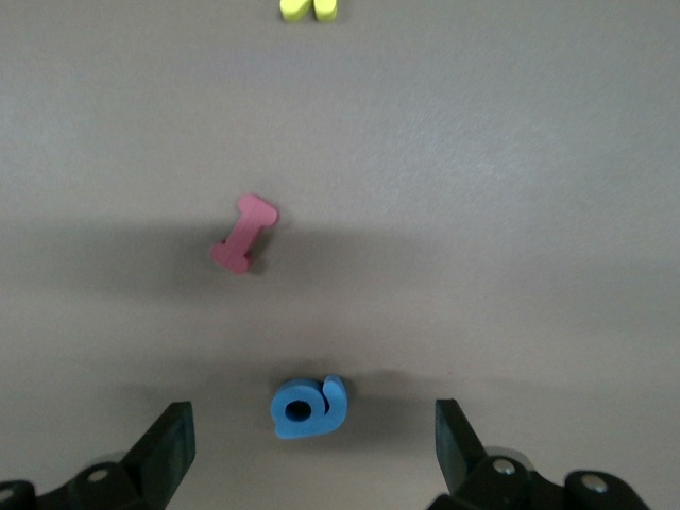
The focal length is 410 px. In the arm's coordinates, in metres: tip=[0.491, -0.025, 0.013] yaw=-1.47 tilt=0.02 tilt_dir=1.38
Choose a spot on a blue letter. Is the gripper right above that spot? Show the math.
Blue letter: at (308, 407)
Where the gripper would land: (317, 394)
Error right in the picture ~ -0.004 m
Error up in the picture ~ -0.008 m
Picture right, in the arm's axes = (cos(yaw), sin(yaw)) = (cos(-1.47), sin(-1.47)) = (0.101, -0.995)
Picture up, in the arm's axes = (-sin(yaw), cos(yaw)) = (0.995, 0.101)
Move = error right * picture right + error up * picture up = -0.004 * (0.101, -0.995) + (-0.008) * (0.995, 0.101) = (-0.008, 0.003) m
Target = tip + move = (0.491, -0.025) + (-0.008, 0.003) = (0.483, -0.022) m
Distance to move = sqrt((-0.008)**2 + 0.003**2) = 0.009 m
Lined up (within 0.02 m)? 0.009 < 0.02, so yes
